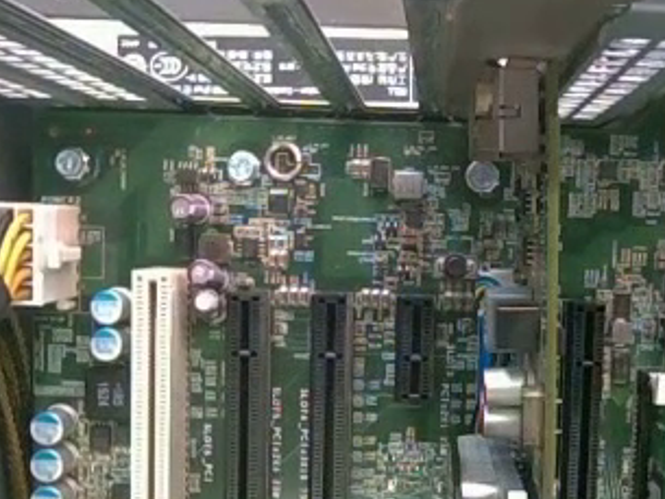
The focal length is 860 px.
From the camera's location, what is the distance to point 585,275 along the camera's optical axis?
207 millimetres

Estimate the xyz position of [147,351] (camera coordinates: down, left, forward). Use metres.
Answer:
(0.024, 0.043, 0.209)

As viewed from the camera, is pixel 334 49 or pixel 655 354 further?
pixel 655 354

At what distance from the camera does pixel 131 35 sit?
0.146 metres

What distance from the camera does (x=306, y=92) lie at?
0.631 feet

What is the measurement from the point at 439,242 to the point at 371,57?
0.224 feet

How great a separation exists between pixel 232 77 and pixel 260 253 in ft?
0.174

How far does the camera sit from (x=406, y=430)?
21.3 centimetres

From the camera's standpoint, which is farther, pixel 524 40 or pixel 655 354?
pixel 655 354

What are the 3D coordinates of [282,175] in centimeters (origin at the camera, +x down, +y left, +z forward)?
(-1.8, 1.2, 21.6)

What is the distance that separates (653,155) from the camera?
0.671ft

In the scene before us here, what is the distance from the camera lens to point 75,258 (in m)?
0.216

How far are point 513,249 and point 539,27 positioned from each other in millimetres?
102

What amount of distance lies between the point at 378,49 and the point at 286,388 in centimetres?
9.9

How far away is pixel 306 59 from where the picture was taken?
6.04 inches

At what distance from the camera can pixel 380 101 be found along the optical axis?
0.197 meters

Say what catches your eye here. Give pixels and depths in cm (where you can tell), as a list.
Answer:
- gpu [509,491]
- motherboard [328,216]: 21.5 cm

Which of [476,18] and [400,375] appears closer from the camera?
[476,18]
